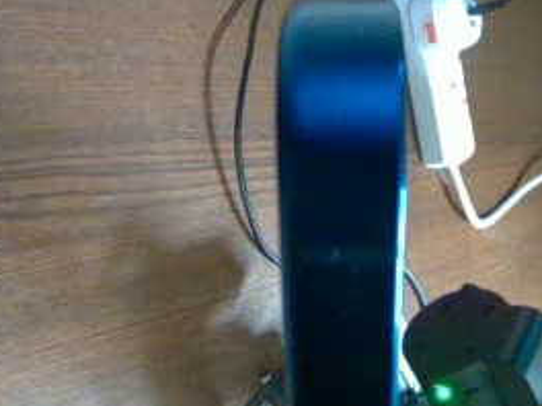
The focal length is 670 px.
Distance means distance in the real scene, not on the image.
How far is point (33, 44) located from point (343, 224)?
35.6 cm

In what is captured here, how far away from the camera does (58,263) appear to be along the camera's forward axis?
37.7 cm

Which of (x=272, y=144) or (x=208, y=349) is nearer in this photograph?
(x=208, y=349)

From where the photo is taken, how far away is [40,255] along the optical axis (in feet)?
1.22

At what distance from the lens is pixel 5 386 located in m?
0.35

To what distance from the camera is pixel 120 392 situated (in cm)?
39.6

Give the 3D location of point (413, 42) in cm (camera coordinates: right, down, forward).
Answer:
(12.5, -14.0, 57.7)

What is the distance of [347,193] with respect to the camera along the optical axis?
0.06m

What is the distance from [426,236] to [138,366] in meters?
0.31

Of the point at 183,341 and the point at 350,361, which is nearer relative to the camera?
the point at 350,361

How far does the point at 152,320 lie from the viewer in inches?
16.28

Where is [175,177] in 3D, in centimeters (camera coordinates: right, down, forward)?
(-5.8, -1.6, 43.1)

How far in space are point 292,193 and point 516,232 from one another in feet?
2.39

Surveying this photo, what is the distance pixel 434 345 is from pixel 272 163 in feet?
0.70

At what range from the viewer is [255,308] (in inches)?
18.41

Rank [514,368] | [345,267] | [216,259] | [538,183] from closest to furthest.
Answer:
[345,267], [514,368], [216,259], [538,183]

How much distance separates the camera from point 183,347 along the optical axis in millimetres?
427

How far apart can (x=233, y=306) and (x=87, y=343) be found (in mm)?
105

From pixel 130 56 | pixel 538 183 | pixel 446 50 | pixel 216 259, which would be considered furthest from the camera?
pixel 538 183

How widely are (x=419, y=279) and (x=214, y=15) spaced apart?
297mm

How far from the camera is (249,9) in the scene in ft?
1.57

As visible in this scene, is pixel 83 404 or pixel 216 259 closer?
pixel 83 404

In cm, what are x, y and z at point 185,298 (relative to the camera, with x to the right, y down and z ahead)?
(-5.3, 6.1, 43.0)
